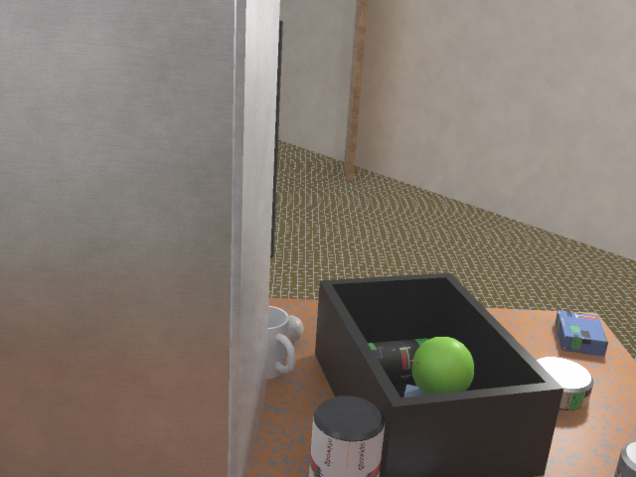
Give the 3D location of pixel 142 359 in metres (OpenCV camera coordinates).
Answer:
(-0.158, 0.109, 0.638)

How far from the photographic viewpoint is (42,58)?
21.34 inches

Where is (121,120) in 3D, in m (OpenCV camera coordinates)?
(-0.154, -0.092, 0.556)

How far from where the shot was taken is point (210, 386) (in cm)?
64.4

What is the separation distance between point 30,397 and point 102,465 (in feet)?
0.319

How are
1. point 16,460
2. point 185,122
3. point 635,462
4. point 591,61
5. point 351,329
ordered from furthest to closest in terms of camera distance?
point 591,61 > point 351,329 > point 16,460 > point 635,462 > point 185,122

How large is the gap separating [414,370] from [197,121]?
435mm

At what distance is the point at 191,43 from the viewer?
53.1 cm

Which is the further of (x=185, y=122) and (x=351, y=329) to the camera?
(x=351, y=329)

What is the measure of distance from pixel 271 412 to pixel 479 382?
0.278 meters

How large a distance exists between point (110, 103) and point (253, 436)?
445 millimetres

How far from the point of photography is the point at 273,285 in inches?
106.97

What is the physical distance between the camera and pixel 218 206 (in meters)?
0.578

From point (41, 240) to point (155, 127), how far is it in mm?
146

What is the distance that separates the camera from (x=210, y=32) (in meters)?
0.527

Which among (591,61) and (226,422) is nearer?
(226,422)

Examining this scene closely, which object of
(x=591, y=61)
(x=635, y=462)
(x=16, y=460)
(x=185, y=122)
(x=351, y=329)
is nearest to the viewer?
(x=185, y=122)

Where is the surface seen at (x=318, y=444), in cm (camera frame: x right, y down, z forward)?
(0.1, 20.9, 71.8)

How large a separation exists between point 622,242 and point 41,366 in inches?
118.77

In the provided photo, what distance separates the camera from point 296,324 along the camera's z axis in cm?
105.2

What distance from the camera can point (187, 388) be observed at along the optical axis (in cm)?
64.7

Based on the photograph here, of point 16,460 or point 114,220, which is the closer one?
point 114,220

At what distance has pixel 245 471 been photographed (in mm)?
776
